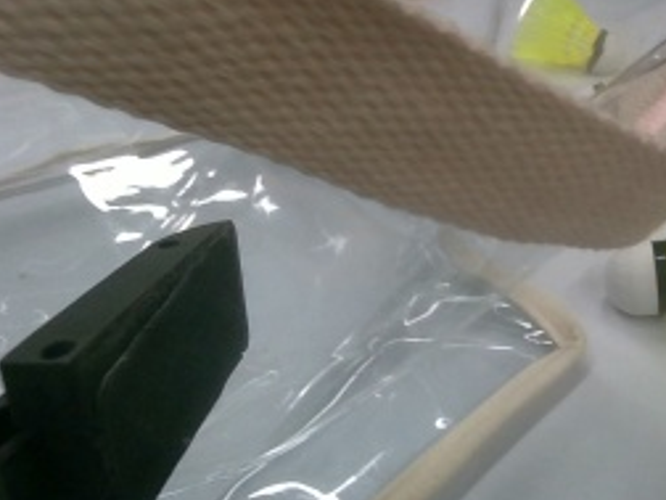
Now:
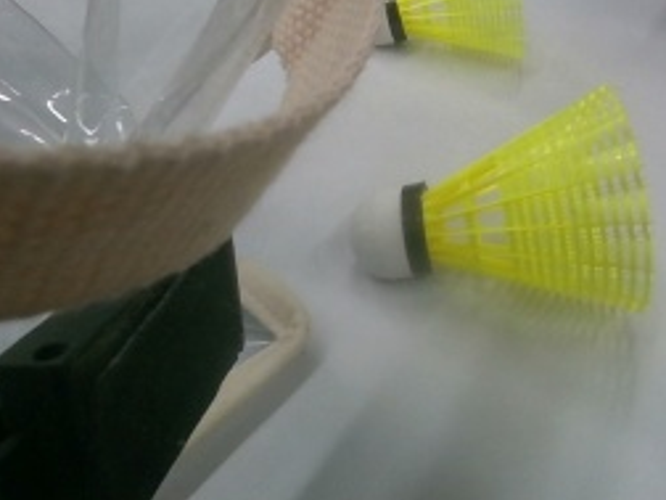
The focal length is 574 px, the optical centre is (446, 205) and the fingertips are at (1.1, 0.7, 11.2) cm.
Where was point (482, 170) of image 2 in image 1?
out of view
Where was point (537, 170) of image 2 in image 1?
out of view
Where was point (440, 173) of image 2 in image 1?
out of view
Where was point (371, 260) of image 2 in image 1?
[623, 297]
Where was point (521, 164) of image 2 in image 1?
out of view
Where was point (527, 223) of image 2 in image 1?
out of view
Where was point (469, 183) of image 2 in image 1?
out of view
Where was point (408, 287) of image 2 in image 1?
[650, 322]
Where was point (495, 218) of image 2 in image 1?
out of view
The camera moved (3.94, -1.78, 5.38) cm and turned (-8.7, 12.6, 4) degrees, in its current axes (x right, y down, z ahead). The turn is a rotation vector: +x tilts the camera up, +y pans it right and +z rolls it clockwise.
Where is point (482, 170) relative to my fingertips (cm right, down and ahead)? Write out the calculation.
Same point in image 1: out of view, so can't triangulate
Depth by eye ≈ 15.5 cm
Right of the camera = (x - centre x) · depth / focal length = (482 - 446) · 15.5 / 574 = 1.0 cm
Down from the camera = (y - centre y) · depth / focal length = (170 - 205) · 15.5 / 574 = -0.9 cm
Offset = (right, down, depth) - fingertips = (1.0, -0.9, 15.5) - (1.1, 0.7, 11.2) = (-0.1, -1.6, 4.3) cm
Would closing now pinch that exact spot? no
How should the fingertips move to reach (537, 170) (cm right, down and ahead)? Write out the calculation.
Same point in image 1: out of view, so can't triangulate
Depth by eye ≈ 14.7 cm
Right of the camera = (x - centre x) · depth / focal length = (537 - 446) · 14.7 / 574 = 2.3 cm
Down from the camera = (y - centre y) · depth / focal length = (170 - 205) · 14.7 / 574 = -0.9 cm
Offset = (right, down, depth) - fingertips = (2.3, -0.9, 14.7) - (1.1, 0.7, 11.2) = (1.2, -1.6, 3.5) cm
Would closing now pinch that exact spot? no
